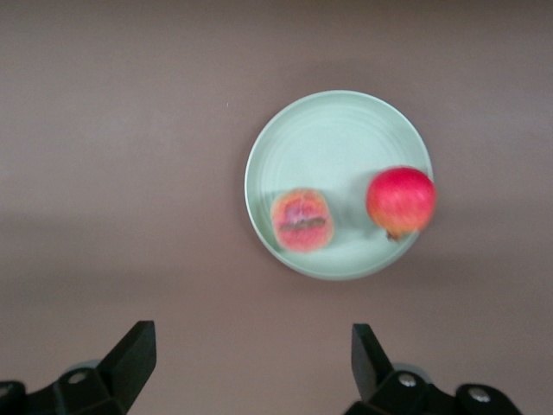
The spot at (346, 288) — depth?
(A) 139.1 cm
(B) 78.5 cm
(C) 25.0 cm
(D) 44.3 cm
D
The spot at (276, 233) — depth?
(A) 17.2 cm
(B) 36.9 cm
B
The spot at (200, 95) — depth?
(A) 41.5 cm
(B) 16.7 cm
(C) 10.6 cm
(D) 26.3 cm
A
The spot at (465, 392) — depth?
(A) 9.8 cm
(B) 43.2 cm
(C) 91.0 cm
(D) 20.5 cm
A
The spot at (518, 312) — depth?
(A) 76.1 cm
(B) 44.2 cm
B
The spot at (512, 369) — depth?
(A) 31.8 cm
(B) 45.2 cm
B
please estimate depth for the spot at (87, 289)
(A) 45.1 cm
(B) 207.6 cm
(C) 124.8 cm
(D) 75.0 cm
A
